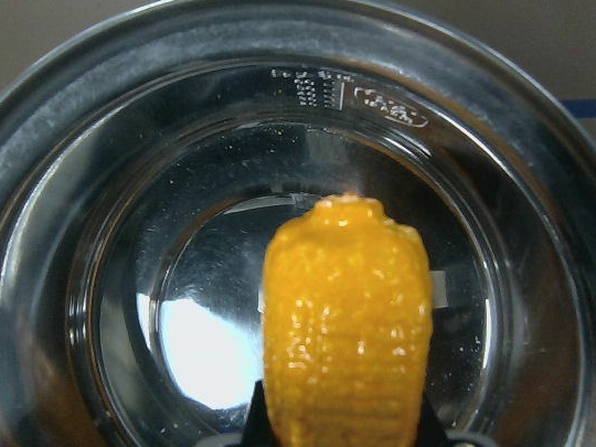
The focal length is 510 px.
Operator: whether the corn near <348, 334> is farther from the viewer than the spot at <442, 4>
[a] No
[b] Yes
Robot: [a] No
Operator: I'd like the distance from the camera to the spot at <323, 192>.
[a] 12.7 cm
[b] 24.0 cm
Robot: [b] 24.0 cm
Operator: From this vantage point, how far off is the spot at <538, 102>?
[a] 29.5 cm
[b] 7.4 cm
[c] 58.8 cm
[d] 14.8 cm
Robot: [d] 14.8 cm
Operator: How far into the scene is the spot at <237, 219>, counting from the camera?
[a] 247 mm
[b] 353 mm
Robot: [a] 247 mm
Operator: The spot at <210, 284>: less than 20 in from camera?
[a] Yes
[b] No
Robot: [a] Yes
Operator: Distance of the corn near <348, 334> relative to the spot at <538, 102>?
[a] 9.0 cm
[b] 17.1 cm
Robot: [a] 9.0 cm
